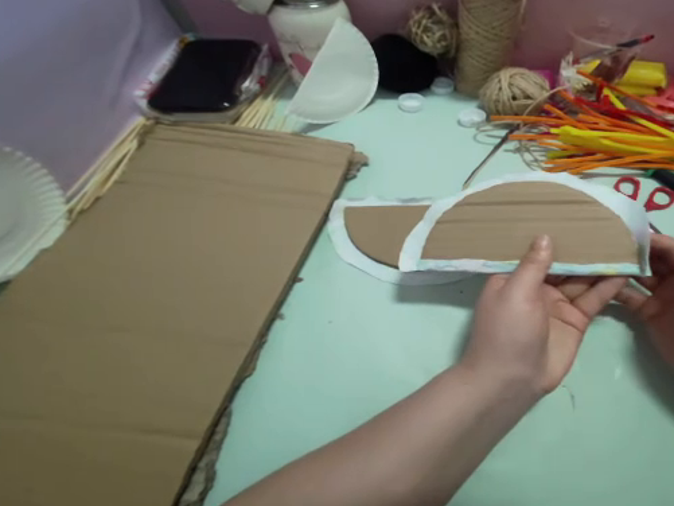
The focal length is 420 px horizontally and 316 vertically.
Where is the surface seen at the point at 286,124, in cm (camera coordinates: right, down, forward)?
(-5.0, -18.6, 48.4)

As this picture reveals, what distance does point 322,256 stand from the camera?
38.3cm

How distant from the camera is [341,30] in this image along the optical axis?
1.364 ft

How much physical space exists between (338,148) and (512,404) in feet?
1.04

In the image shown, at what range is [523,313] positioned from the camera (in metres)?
0.23

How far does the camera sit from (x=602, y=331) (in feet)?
0.98

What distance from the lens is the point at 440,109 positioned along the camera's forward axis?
46.5cm

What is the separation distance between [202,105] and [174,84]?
4.5 centimetres

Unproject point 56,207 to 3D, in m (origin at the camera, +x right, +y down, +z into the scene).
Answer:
(-0.212, -0.053, 0.428)

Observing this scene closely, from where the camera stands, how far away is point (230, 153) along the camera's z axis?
1.369ft

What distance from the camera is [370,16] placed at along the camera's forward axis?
17.14 inches

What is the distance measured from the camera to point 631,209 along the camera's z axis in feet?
0.79

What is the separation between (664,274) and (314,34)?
17.09 inches

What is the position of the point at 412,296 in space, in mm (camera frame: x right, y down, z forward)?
(62, 46, 345)

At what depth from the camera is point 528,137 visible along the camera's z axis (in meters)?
0.42
